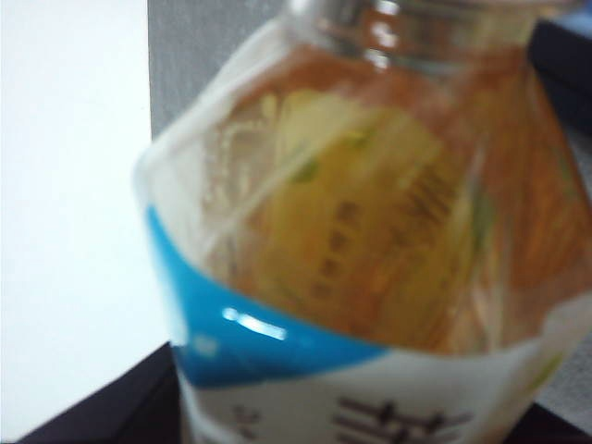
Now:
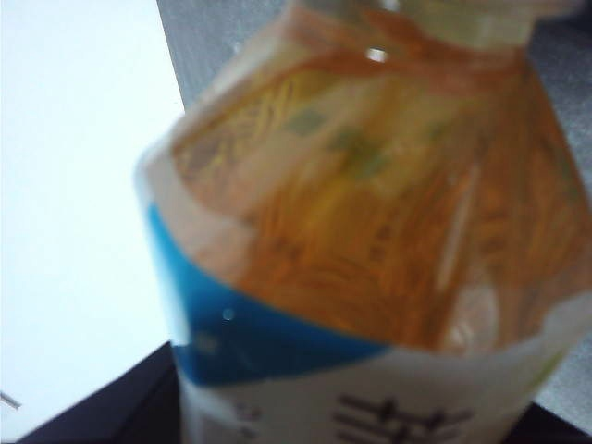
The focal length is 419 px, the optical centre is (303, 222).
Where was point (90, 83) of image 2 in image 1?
[61, 71]
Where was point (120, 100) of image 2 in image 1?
[88, 94]
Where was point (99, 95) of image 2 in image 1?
[67, 84]
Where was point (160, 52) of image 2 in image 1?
[140, 57]
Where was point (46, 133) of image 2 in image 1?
[1, 111]
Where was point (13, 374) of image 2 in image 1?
out of view
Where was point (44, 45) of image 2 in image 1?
[23, 23]
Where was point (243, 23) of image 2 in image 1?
[238, 48]
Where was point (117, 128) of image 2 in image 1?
[78, 121]
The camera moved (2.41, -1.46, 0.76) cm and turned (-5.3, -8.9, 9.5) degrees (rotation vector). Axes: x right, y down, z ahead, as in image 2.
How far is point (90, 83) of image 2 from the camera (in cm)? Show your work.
In image 1: (61, 71)
Lens distortion: small
Corrected for the turn = (61, 71) rotated by (5.3, 8.9, -9.5) degrees = (112, 75)
Parallax in x = 112 - 90 = 22 px
Pixels from centre = 112 - 303 = -191 px
Depth = (focal length × move right - pixels from centre × move ahead) / parallax = (419 × 2.41 - (-191) × 0.76) / 22 = (1009.79 - (-145.16)) / 22 = 1154.95 / 22 = 52.5 cm
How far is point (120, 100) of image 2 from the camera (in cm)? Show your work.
In image 1: (88, 94)
Lens distortion: small
Corrected for the turn = (88, 94) rotated by (5.3, 8.9, -9.5) degrees = (140, 92)
Parallax in x = 140 - 120 = 20 px
Pixels from centre = 140 - 303 = -163 px
Depth = (focal length × move right - pixels from centre × move ahead) / parallax = (419 × 2.41 - (-163) × 0.76) / 20 = (1009.79 - (-123.88)) / 20 = 1133.67 / 20 = 56.7 cm
